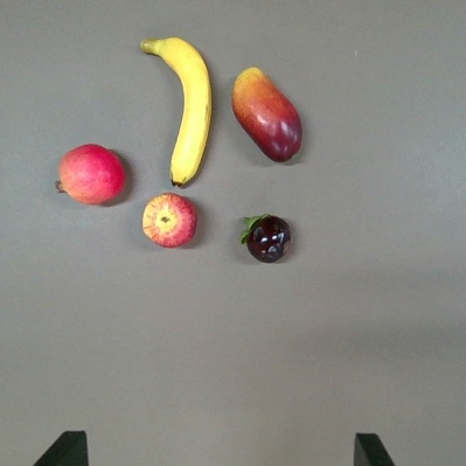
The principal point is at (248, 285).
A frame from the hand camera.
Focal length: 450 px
(1) What are the camera-frame x, y, z coordinates of the apple, in m? The axes are x right, y up, z backward.
Solution: (-0.099, 0.081, -0.565)
(2) What are the camera-frame x, y, z coordinates of the banana, in m? The axes are x right, y up, z backward.
Solution: (-0.075, 0.223, -0.569)
